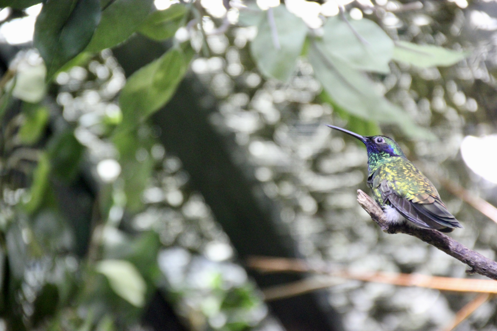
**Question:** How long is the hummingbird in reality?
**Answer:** 11.5 centimetres

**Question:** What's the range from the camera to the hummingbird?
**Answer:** 37.3 centimetres

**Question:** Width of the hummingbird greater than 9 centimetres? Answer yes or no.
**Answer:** no

